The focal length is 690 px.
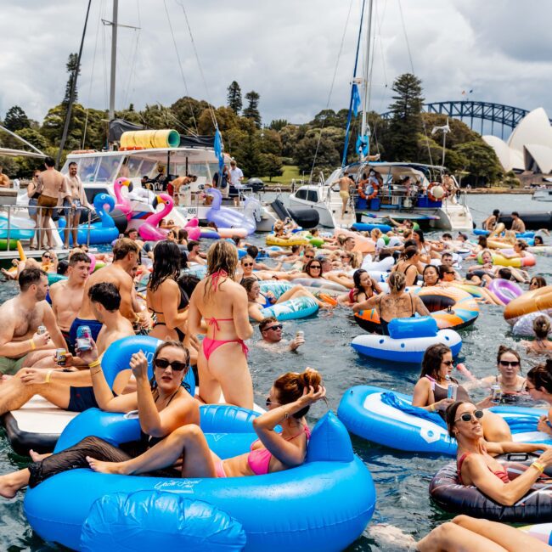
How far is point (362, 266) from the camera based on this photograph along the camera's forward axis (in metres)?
14.9

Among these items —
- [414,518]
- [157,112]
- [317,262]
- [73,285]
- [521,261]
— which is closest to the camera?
[414,518]

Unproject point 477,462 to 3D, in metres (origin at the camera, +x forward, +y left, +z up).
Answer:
(4.52, -1.32, -1.22)

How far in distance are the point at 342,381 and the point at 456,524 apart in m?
4.31

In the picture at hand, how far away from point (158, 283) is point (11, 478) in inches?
85.5

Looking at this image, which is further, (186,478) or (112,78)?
(112,78)

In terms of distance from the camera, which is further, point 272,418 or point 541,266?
point 541,266

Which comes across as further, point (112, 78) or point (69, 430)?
point (112, 78)

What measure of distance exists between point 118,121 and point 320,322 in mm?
16806

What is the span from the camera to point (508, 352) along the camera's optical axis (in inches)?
263

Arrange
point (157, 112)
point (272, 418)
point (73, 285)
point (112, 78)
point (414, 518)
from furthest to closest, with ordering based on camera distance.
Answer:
point (157, 112)
point (112, 78)
point (73, 285)
point (414, 518)
point (272, 418)

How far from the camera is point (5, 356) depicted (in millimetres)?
6371

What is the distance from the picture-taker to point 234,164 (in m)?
26.1

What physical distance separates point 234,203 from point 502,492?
20951 mm

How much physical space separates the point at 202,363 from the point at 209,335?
27 centimetres

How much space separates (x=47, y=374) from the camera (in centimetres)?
570

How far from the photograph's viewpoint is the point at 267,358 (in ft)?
29.7

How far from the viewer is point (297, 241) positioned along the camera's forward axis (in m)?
20.5

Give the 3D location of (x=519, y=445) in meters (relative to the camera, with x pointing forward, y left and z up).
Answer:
(5.04, -1.77, -1.24)

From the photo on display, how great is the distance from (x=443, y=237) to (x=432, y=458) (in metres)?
15.5

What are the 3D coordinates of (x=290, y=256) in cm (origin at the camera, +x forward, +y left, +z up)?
(1752, -38, 51)

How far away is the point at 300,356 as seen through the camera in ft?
30.5

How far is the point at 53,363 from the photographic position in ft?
21.0
